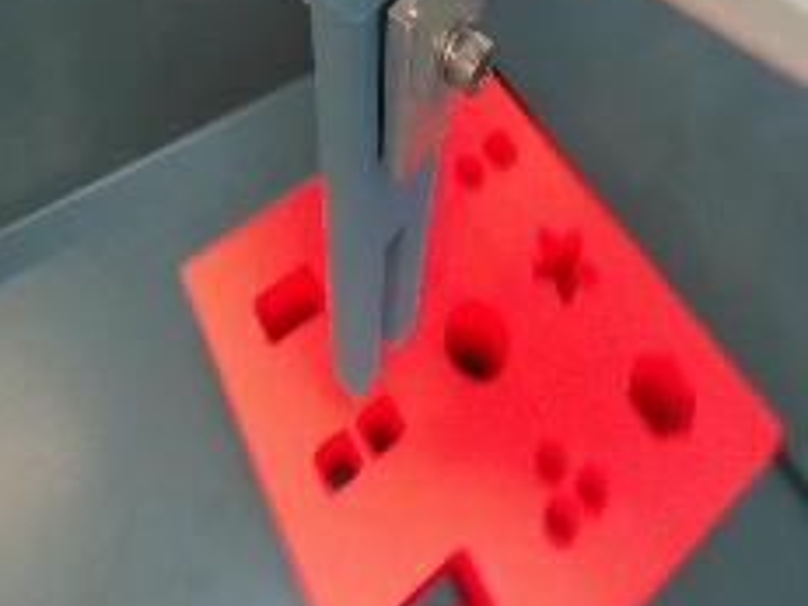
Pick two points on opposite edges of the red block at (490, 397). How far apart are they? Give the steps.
Real span ≈ 22.8 cm
Edge pixels: (282, 532), (664, 285)
Apparent span = sqrt((664 - 282)^2 + (532 - 285)^2) = 455 px
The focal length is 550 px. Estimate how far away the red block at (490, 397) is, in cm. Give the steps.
Depth = focal length * real span / apparent span = 550 * 22.8 / 455 = 27.6 cm
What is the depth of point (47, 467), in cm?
30.8
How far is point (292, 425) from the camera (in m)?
0.269
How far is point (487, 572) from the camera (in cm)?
24.1
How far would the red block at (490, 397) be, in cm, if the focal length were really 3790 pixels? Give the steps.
Depth = focal length * real span / apparent span = 3790 * 22.8 / 455 = 189.9 cm
